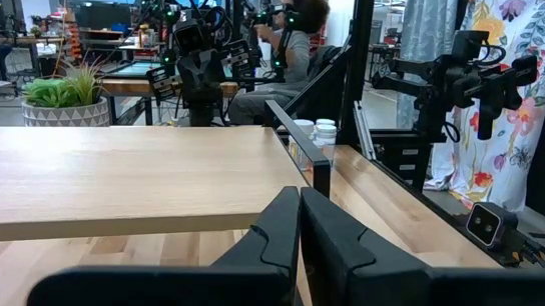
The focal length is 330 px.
Could you work out the distance between the spot at pixel 345,188 and the spot at pixel 494,224? (in centimeters) Number only.
Answer: 22.8
What's the distance to the spot at pixel 433,247 from the camera position? (in centimeters) Number only.
Answer: 42.7
What's the distance from my viewpoint to the spot at pixel 494,224? (in centimeters) Number only.
Answer: 41.7
What's the camera depth reading for the spot at pixel 253,194? (in centimeters) Number only.
Answer: 24.1
Distance between the spot at pixel 433,247 and the spot at pixel 482,148 please
(in centimeters) Number only.
Answer: 226.0
Tell me the distance from the viewpoint to the spot at pixel 347,257. (in centimeters) Number only.
Answer: 6.3
Depth to the spot at pixel 345,188, please. (in centimeters) Number only.
Answer: 57.8
depth of the spot at pixel 482,148
(in centimeters) Number only.
Answer: 228.2
